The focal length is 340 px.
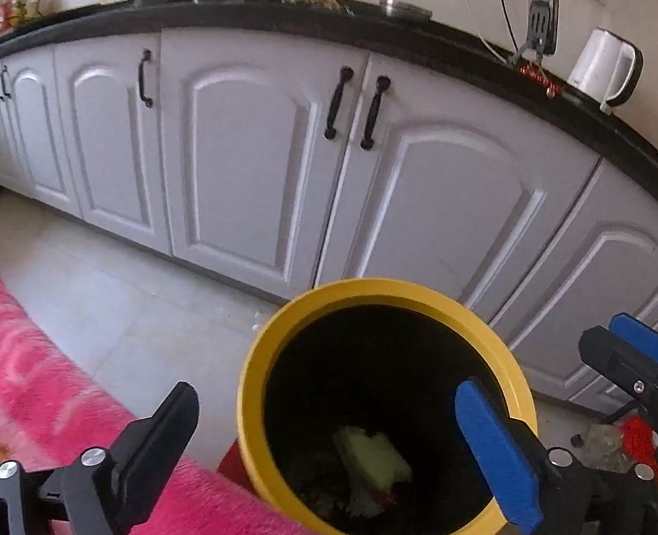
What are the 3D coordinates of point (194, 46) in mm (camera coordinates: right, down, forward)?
(-235, -399, 484)

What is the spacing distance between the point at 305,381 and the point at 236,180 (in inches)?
17.58

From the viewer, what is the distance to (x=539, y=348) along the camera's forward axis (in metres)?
0.677

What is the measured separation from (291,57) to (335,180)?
0.230m

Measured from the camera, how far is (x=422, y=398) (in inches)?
15.78

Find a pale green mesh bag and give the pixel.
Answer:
[373, 458]

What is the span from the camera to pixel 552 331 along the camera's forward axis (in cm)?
63.5

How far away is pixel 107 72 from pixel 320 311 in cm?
71.5

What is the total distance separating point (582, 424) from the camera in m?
0.794

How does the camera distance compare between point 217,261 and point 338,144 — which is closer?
point 338,144

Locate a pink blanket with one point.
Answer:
[17,344]

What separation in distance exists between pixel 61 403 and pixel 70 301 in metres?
0.900

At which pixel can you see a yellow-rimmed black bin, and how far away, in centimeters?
[262, 344], 27.2 centimeters

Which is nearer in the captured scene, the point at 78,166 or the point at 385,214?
the point at 385,214

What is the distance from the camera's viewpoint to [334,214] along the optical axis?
0.640 meters

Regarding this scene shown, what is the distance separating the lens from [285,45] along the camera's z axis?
1.493 feet

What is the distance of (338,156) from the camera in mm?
561

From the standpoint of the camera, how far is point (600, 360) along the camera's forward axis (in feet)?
0.380

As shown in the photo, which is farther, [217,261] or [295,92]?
[217,261]

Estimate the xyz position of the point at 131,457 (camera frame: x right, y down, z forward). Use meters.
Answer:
(-0.049, 0.046, 0.065)
